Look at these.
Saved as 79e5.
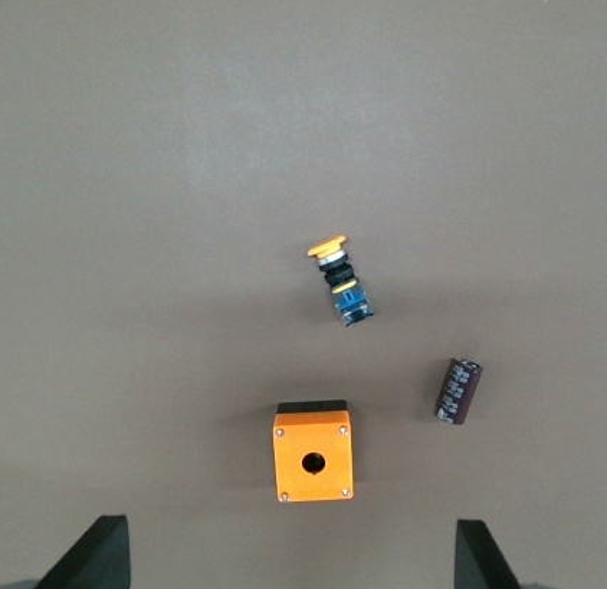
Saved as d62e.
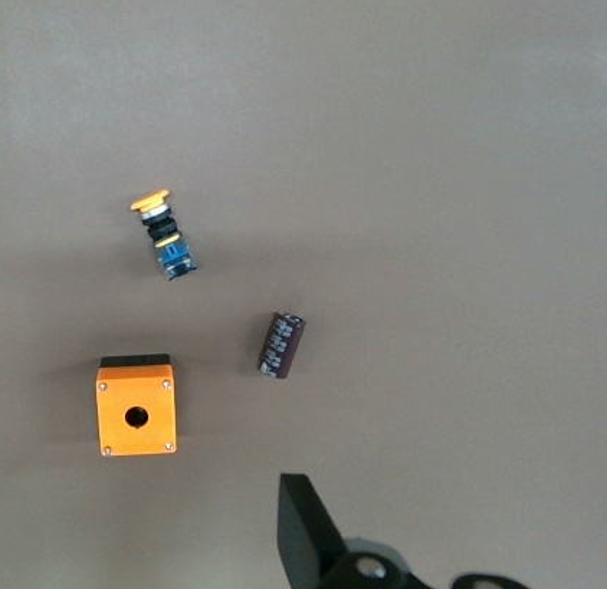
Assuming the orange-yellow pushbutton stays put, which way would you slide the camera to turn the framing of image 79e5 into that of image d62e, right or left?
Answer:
Right.
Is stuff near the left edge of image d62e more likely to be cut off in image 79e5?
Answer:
No.
